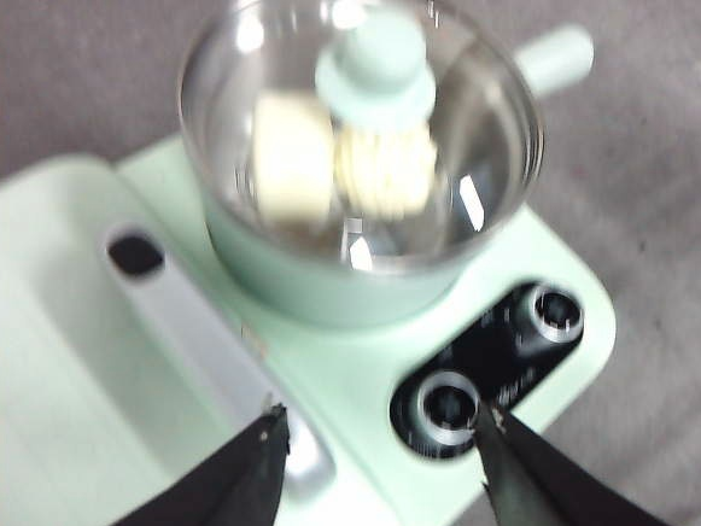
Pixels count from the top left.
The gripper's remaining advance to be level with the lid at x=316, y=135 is 0.156 m.
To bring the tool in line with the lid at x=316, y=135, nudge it left.
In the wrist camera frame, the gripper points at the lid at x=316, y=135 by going up.
